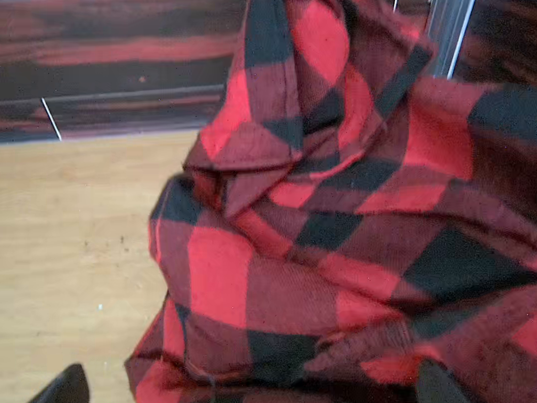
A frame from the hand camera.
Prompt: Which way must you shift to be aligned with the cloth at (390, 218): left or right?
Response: Right

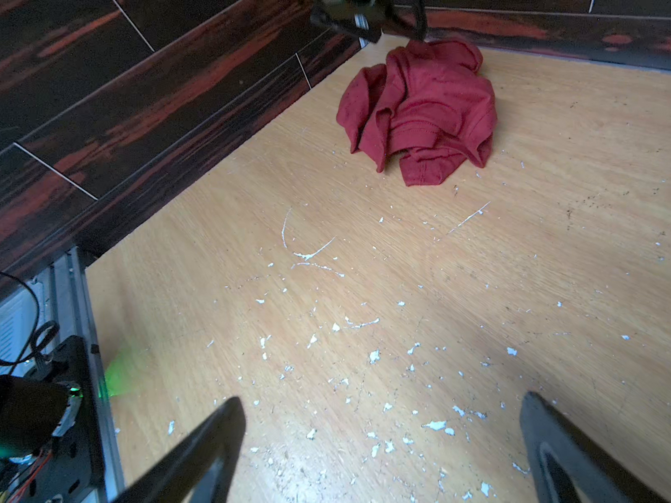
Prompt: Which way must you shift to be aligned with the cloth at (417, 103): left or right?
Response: Right

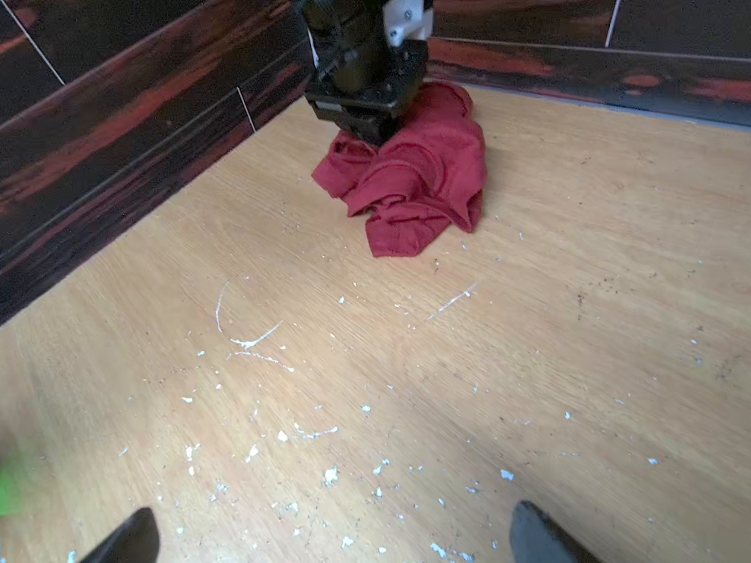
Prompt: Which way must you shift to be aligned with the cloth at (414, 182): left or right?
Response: Right

